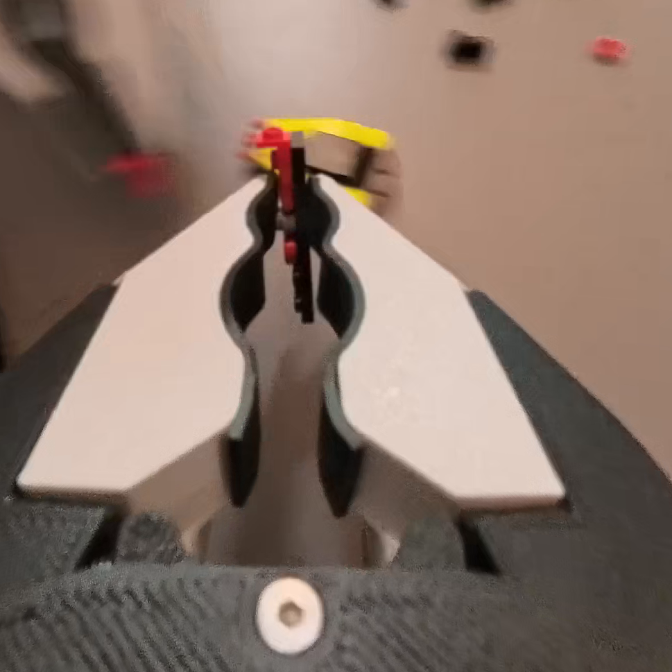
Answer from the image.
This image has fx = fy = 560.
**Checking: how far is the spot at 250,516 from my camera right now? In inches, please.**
7.0

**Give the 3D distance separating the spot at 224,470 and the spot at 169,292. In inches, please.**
1.3

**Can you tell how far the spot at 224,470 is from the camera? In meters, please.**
0.074

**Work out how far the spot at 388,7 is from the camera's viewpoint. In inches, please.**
8.1

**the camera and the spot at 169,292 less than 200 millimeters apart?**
yes

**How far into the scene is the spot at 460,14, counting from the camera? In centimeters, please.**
20.7

